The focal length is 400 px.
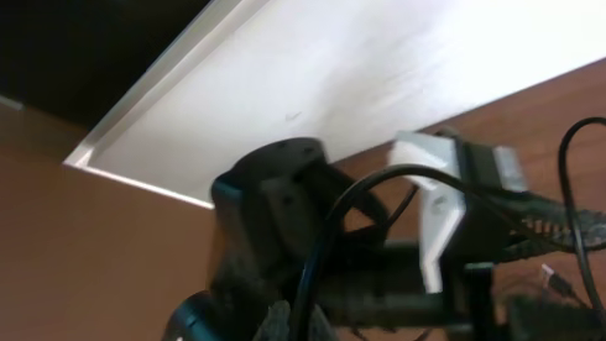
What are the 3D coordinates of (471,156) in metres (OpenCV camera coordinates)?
(0.079, -0.007, 0.189)

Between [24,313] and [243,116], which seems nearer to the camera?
[243,116]

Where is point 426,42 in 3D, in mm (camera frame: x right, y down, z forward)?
(160, -167, 523)

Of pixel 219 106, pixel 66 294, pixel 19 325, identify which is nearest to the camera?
pixel 219 106

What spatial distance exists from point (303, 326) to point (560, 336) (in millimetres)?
165

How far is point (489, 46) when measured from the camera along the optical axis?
0.524 m

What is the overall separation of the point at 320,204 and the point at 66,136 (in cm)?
92.2

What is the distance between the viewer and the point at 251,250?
0.217 metres

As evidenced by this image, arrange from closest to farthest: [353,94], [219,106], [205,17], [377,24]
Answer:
1. [377,24]
2. [205,17]
3. [353,94]
4. [219,106]

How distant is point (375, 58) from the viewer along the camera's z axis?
55.8cm

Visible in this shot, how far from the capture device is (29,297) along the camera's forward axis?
792 millimetres

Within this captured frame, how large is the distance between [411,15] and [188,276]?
2.771 ft

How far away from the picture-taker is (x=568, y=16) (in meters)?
0.470

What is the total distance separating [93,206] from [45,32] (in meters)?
0.394

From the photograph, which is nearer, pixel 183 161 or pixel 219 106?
pixel 219 106

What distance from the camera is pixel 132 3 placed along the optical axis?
0.843 m

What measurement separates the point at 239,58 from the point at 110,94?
0.535m

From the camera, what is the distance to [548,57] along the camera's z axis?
533 mm

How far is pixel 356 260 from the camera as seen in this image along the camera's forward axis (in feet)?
0.805

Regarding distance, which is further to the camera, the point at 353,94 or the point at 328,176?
the point at 353,94

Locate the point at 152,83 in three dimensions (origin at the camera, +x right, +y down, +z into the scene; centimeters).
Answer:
(-25.4, -14.7, 67.8)

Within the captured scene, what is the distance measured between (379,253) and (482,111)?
0.475 meters

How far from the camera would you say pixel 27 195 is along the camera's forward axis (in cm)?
84.8
